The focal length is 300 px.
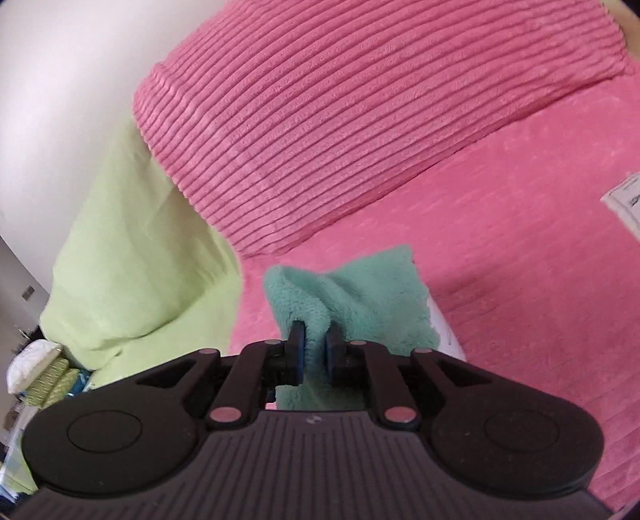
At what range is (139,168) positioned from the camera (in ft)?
1.691

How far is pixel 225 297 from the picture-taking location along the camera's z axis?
0.599 metres

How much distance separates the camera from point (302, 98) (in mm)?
372

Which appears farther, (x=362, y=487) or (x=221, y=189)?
(x=221, y=189)

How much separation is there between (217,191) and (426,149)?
34.9 cm

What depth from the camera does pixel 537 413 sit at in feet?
0.157

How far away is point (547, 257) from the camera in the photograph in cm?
19.2

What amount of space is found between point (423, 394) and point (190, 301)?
737 millimetres

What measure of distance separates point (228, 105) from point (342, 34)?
0.198 m

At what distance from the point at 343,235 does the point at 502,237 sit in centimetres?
24.1

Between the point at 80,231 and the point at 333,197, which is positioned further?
the point at 80,231

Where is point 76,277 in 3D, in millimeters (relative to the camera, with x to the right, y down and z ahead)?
(-795, 52, 763)

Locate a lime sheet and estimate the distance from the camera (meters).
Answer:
[132,256], 0.645 meters

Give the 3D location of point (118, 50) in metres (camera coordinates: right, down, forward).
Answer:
(-0.475, -0.511, 0.468)

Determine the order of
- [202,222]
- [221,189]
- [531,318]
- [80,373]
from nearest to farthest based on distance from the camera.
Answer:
[531,318] < [221,189] < [202,222] < [80,373]

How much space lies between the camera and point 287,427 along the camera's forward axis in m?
0.054

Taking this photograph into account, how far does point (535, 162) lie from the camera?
0.263 m

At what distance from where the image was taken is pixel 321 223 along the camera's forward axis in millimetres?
487
